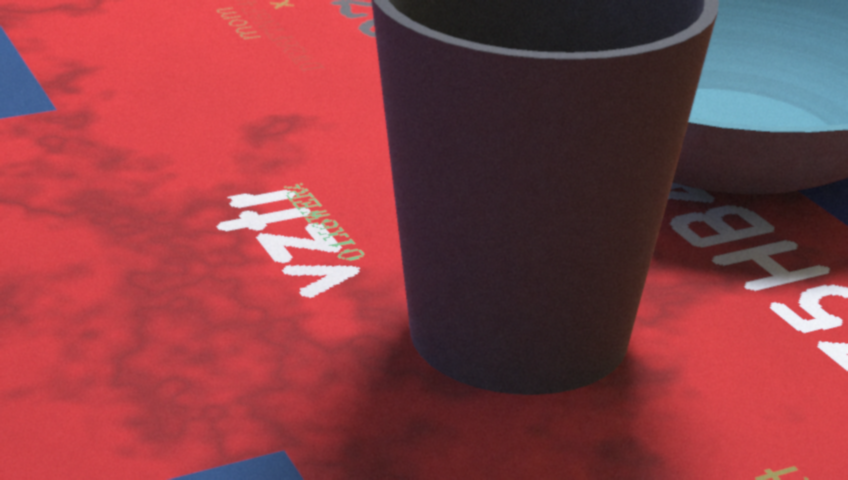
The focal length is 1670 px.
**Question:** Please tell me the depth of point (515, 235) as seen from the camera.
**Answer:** approx. 360 mm

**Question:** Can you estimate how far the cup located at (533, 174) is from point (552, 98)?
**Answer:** approx. 19 mm

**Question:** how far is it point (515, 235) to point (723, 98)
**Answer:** approx. 189 mm

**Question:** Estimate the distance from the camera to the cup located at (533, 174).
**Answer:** approx. 350 mm

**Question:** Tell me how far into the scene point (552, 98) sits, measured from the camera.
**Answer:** approx. 339 mm

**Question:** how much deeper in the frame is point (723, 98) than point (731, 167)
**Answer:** approx. 83 mm

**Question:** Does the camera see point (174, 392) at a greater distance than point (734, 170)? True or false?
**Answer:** false

